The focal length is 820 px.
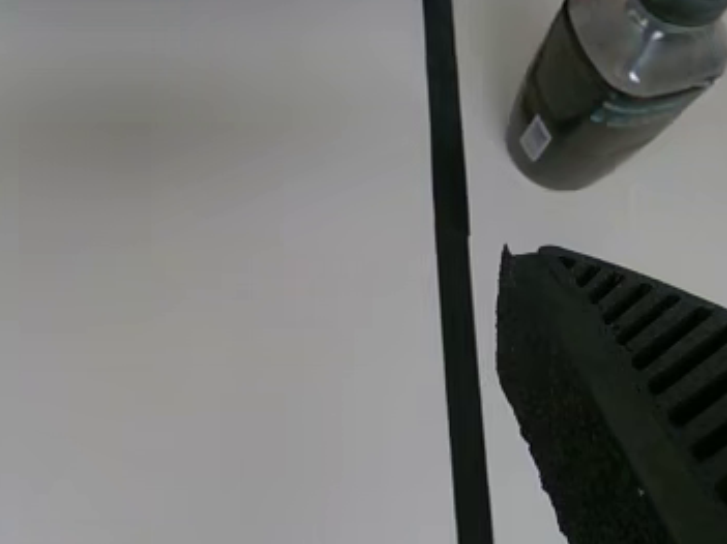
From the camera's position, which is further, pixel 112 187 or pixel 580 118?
pixel 112 187

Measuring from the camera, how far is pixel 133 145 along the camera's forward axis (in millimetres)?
448

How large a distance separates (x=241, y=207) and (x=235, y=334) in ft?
0.233

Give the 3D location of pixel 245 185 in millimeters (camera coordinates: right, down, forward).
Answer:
(-66, -49, 448)

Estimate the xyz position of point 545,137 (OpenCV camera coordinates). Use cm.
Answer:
(9.2, -6.9, 42.3)

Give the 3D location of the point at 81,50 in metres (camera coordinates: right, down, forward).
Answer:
(-0.167, -0.131, 0.463)

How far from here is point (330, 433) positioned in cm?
41.3

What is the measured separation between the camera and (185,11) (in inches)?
18.84

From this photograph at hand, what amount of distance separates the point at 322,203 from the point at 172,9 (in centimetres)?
15.5

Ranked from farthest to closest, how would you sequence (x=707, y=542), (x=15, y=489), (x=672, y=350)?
(x=15, y=489), (x=672, y=350), (x=707, y=542)

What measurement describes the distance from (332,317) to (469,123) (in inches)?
5.61

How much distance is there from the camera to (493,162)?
1.544 ft

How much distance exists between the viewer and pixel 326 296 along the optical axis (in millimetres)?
434

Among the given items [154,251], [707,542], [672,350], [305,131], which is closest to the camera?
[707,542]

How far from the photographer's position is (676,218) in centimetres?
47.3

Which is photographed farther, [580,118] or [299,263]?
[299,263]

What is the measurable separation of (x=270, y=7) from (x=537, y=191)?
19.4 cm

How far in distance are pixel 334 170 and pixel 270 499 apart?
0.589 ft

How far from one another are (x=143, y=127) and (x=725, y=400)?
16.22 inches

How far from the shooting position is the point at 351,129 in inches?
18.38

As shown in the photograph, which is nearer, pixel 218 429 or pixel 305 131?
pixel 218 429

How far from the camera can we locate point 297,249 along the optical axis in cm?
44.1

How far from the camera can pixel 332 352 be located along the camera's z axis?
0.425 m
